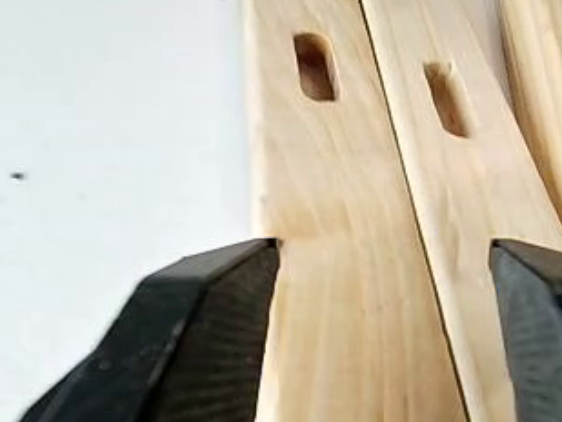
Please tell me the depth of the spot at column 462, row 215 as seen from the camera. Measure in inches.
The spot at column 462, row 215 sits about 4.9in away.
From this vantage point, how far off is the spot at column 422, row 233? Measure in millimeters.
I'd estimate 123mm.
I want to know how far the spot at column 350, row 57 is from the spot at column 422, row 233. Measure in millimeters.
~64mm
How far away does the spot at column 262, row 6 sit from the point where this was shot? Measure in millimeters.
175mm or so.
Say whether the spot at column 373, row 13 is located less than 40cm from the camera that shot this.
Yes
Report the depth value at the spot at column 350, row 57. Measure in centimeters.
Roughly 16.1cm.
